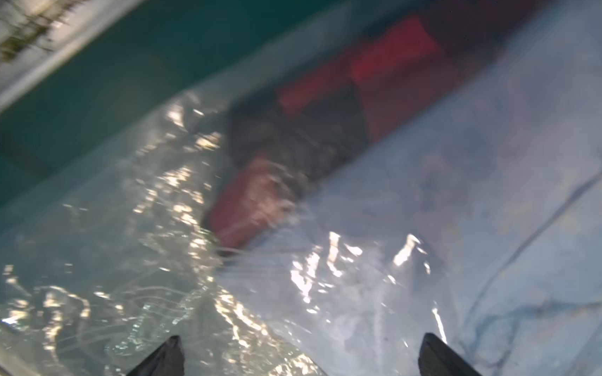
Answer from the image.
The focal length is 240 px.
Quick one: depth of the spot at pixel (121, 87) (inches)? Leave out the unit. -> 4.1
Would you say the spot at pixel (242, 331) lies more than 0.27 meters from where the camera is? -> No.
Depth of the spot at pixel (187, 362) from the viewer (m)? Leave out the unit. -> 0.157
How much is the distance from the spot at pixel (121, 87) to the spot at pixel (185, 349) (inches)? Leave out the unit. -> 5.9
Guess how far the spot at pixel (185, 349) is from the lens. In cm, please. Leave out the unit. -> 15.4
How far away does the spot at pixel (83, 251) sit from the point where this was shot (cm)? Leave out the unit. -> 12.6
